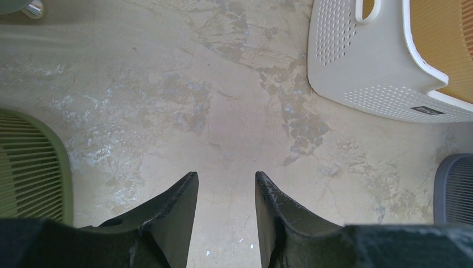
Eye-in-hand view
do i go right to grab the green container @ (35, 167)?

No

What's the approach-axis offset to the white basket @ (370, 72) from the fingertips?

About 183 mm

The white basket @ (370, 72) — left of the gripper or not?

No

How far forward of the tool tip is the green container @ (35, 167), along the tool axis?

About 55 mm

